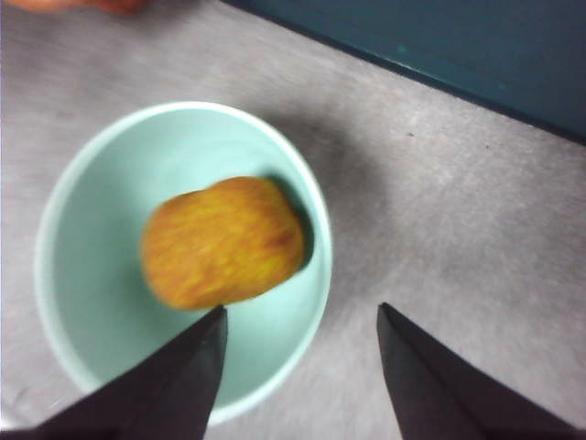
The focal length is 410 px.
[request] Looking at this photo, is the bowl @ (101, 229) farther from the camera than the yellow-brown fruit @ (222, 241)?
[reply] Yes.
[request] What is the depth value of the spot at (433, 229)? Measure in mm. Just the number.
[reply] 189
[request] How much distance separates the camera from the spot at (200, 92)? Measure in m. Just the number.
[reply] 0.224
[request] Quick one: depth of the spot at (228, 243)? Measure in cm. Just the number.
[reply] 16.1
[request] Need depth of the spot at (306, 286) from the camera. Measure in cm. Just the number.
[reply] 18.1
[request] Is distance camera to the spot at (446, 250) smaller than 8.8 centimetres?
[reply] No.
